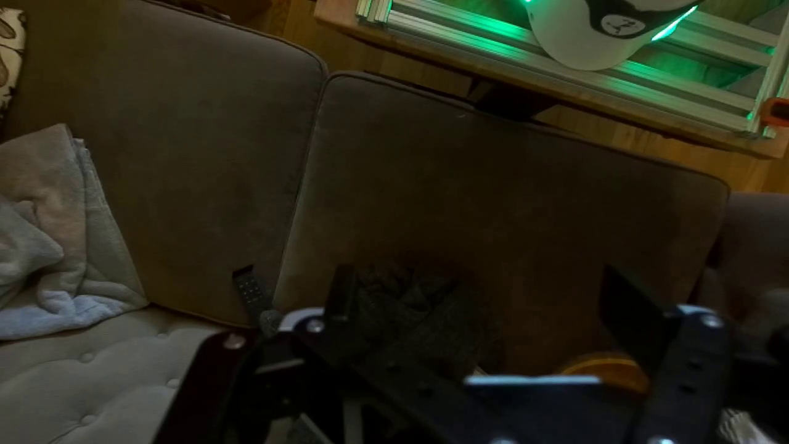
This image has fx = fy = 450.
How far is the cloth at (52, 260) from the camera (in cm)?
83.7
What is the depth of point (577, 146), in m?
0.84
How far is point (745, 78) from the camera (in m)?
0.59
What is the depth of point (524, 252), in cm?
85.5
